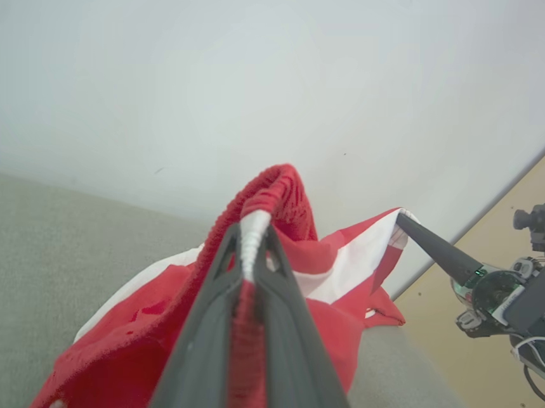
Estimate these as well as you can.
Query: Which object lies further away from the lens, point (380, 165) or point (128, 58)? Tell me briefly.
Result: Point (380, 165), by depth.
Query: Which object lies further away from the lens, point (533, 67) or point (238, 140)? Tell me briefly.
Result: Point (533, 67), by depth.
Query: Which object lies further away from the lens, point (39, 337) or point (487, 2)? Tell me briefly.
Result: Point (487, 2), by depth.
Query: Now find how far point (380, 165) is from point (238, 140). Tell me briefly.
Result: 43.8 centimeters
